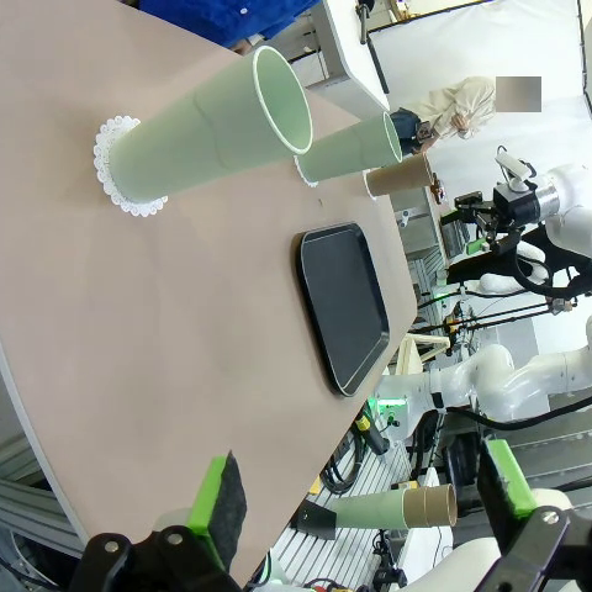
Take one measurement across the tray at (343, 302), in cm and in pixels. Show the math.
True span ≈ 27.9 cm
Opposite edges: (324, 229), (364, 378)
Span in pixels = √((364 − 324)² + (378 − 229)²) = 154 px
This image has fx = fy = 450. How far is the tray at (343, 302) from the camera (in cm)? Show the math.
Distance from the camera = focal length × true span / span in pixels = 450 × 27.9 / 154 = 81.5 cm
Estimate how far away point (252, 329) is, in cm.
49.8
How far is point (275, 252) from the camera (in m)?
0.602
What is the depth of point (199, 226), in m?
0.437
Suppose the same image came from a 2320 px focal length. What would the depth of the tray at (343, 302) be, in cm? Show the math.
Distance from the camera = focal length × true span / span in pixels = 2320 × 27.9 / 154 = 420.3 cm
